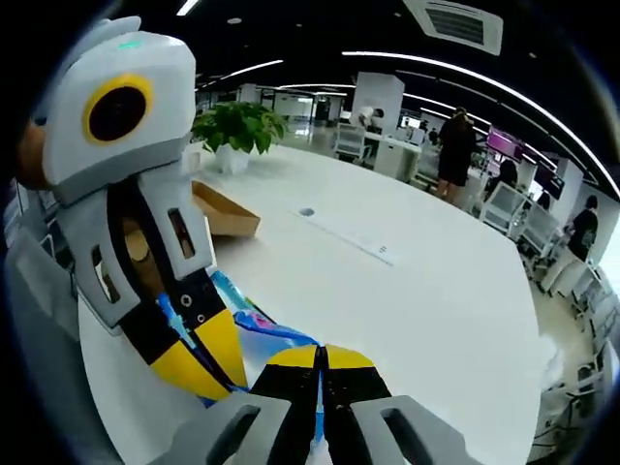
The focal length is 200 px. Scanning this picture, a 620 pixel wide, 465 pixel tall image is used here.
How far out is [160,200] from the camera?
74 millimetres

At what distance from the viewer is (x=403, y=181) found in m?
3.013

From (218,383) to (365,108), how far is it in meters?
5.773

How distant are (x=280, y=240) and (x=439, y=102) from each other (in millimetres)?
6722

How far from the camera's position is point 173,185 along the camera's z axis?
80 millimetres

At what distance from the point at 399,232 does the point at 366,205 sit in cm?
14.8

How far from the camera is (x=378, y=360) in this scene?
23.3 cm

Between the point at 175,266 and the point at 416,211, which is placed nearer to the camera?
the point at 175,266

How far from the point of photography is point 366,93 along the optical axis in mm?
4176

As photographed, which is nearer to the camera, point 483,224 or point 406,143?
point 483,224

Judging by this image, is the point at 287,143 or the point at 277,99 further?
the point at 277,99

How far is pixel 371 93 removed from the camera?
4.133 m

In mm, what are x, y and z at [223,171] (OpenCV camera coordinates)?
(-389, -313, 725)

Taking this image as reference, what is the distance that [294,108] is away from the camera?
5129mm

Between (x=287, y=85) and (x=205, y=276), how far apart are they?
7.089m

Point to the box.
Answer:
(221, 211)

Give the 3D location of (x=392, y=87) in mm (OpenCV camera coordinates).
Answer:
(1909, -4205, 3854)

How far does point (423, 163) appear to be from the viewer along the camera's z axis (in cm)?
248.2
